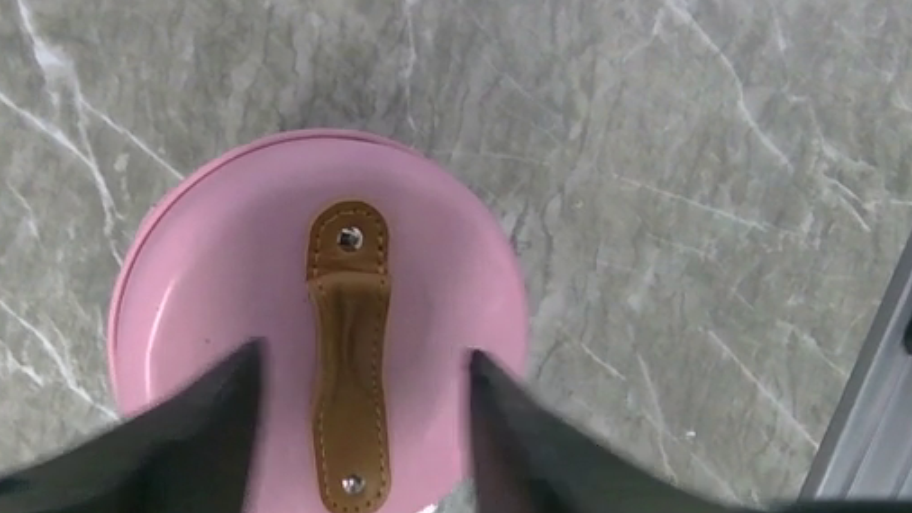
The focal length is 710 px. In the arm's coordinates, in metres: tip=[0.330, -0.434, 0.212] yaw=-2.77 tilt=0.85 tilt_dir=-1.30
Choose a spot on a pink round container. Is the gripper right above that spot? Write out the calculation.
Pink round container: pixel (211, 278)
Going straight down, the gripper lands at: (360, 354)
Error right in the picture ~ -0.034 m
Error up in the picture ~ 0.018 m
Picture right, in the arm's axes = (cos(yaw), sin(yaw)) = (cos(-2.77), sin(-2.77)) = (-0.932, -0.363)
Picture up, in the arm's axes = (-sin(yaw), cos(yaw)) = (0.363, -0.932)
Move = error right * picture right + error up * picture up = -0.034 * (-0.932, -0.363) + 0.018 * (0.363, -0.932) = (0.038, -0.004) m
Target = tip + move = (0.330, -0.434) + (0.038, -0.004) = (0.368, -0.438) m
Distance to move = sqrt(0.038**2 + (-0.004)**2) = 0.038 m
Lined up (within 0.02 m)? 0.038 >= 0.02, so no
